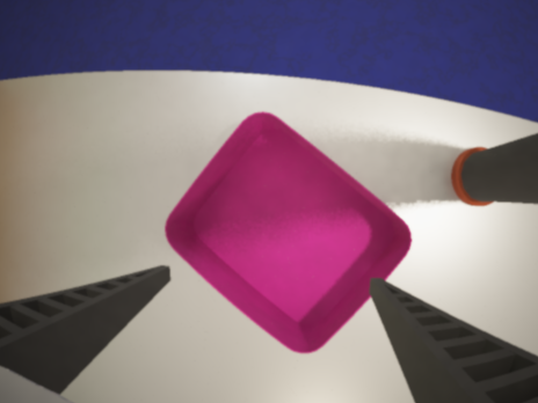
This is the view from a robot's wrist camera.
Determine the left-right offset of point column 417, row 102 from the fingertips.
right 18.8 cm

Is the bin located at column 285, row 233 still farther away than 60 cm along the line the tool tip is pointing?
no

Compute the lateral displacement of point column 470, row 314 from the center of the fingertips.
right 28.1 cm

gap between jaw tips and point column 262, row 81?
37.5 cm

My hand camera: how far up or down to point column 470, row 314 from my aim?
down 17.9 cm

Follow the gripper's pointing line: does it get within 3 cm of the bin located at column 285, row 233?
no

